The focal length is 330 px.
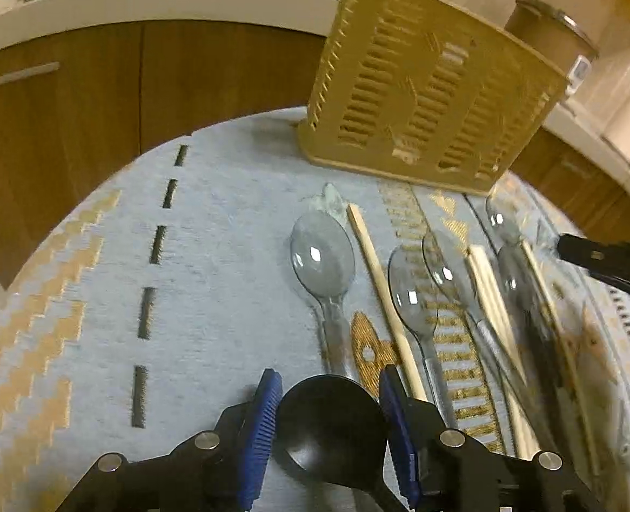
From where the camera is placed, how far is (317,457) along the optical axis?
0.092 metres

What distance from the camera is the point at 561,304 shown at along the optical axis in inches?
8.60

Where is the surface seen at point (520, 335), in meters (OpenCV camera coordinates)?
(0.135, 0.049, 0.183)

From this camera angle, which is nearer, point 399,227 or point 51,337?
point 51,337

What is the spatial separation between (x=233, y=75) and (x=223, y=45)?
0.043 meters

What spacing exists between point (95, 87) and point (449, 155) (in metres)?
0.399

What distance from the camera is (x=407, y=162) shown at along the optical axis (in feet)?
0.799

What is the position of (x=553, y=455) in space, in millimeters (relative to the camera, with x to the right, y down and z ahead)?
(60, 49, 56)

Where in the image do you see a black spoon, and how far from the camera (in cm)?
[329,432], 9.7 cm

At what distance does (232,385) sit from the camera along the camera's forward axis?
127 mm

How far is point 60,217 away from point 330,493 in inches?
21.67

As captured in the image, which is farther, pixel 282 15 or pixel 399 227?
pixel 282 15

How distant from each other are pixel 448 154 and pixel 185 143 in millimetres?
200

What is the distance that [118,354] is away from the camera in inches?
4.80

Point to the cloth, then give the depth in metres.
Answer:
(202, 273), 0.159 metres

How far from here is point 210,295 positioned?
152 millimetres

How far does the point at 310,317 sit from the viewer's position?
158 millimetres

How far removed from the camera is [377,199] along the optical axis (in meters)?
0.231

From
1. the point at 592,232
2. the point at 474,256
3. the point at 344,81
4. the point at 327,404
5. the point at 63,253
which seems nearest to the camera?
the point at 327,404
